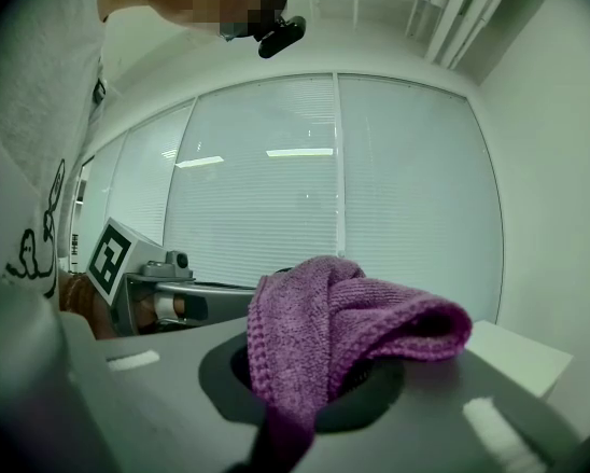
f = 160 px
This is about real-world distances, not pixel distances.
est. distance the spot at pixel (317,168) to the spot at pixel (206,125)	89.3 centimeters
camera depth of the spot at pixel (404,270)	69.9 centimeters
direct distance the spot at pixel (363,131)–the spot at pixel (404,270)	78.9 centimeters
the spot at pixel (363,131) depth from viewpoint	76.8 centimeters
Euclidean the spot at pixel (437,119)–the spot at pixel (405,95)	27.3 centimeters
depth at the spot at pixel (317,168)	79.8 centimeters
measured depth of the spot at pixel (351,179)	76.7 centimeters
the spot at pixel (405,95) range from camera	72.5 centimeters
